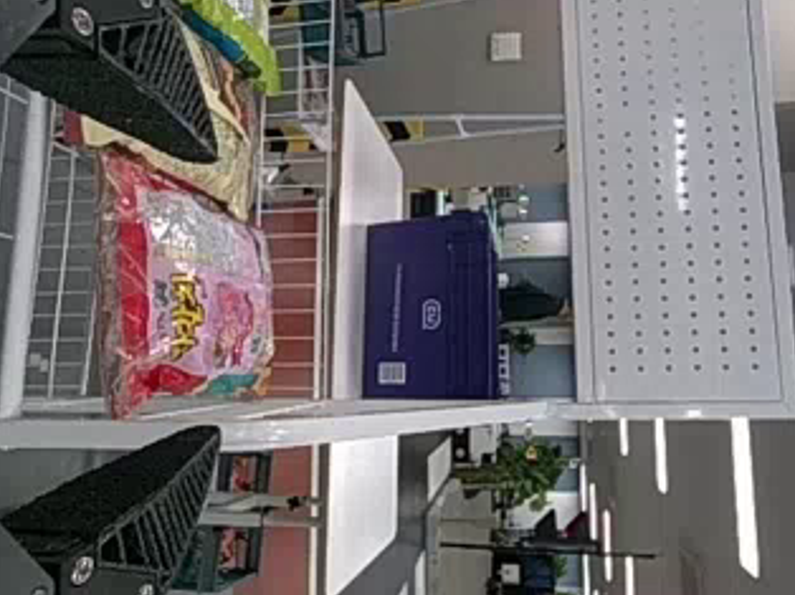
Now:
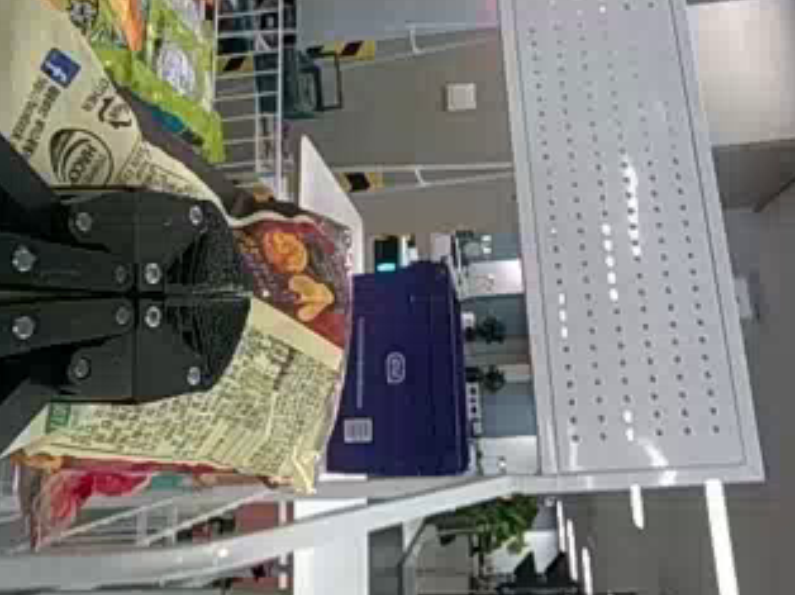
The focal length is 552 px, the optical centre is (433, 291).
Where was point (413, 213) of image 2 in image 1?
[453, 165]
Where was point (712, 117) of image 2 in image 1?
[777, 65]
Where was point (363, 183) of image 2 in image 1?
[403, 132]
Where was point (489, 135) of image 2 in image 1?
[533, 87]
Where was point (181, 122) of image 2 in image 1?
[239, 49]
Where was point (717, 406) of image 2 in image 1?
[758, 344]
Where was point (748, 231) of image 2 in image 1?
out of view
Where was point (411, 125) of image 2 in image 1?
[454, 74]
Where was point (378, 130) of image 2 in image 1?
[420, 79]
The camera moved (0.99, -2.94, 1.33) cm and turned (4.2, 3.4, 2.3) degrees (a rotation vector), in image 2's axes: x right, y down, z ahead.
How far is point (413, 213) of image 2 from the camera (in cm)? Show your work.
In image 1: (453, 165)
Lens distortion: small
Corrected for the turn = (453, 165) rotated by (-4.2, -3.4, -2.3) degrees = (416, 207)
Parallax in y = 207 - 213 = -6 px, too small to triangulate
Depth ~ 287.9 cm
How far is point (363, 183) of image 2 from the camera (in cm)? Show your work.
In image 1: (403, 132)
Lens distortion: small
Corrected for the turn = (403, 132) rotated by (-4.2, -3.4, -2.3) degrees = (365, 176)
Parallax in y = 176 - 183 = -7 px, too small to triangulate
Depth ~ 232.2 cm
